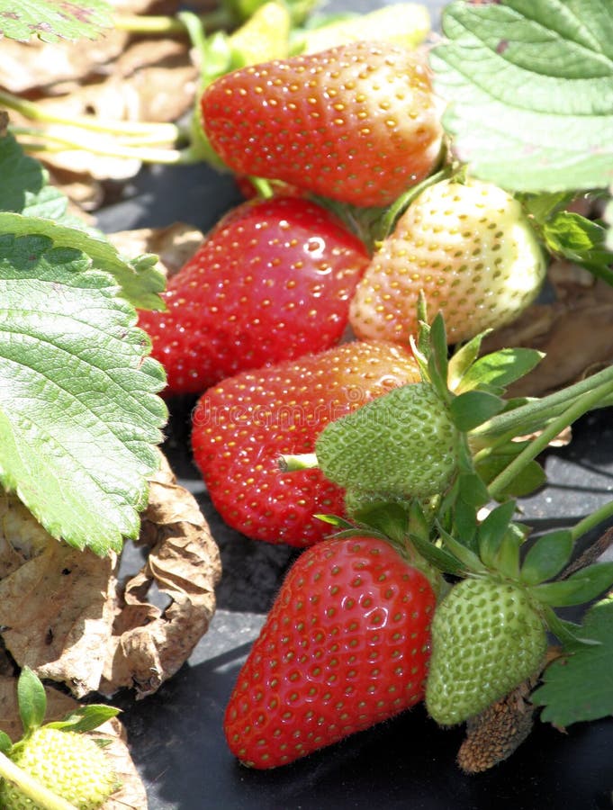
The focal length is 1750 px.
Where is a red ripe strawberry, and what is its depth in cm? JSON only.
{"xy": [329, 121], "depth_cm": 32.0}
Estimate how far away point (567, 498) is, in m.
0.326
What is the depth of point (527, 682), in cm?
27.6
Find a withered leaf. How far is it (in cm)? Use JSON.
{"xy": [175, 579], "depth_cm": 30.0}
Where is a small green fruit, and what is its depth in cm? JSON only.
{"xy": [482, 649], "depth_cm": 26.6}
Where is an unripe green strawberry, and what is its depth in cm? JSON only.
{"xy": [451, 265], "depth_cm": 31.3}
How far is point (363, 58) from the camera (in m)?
0.322
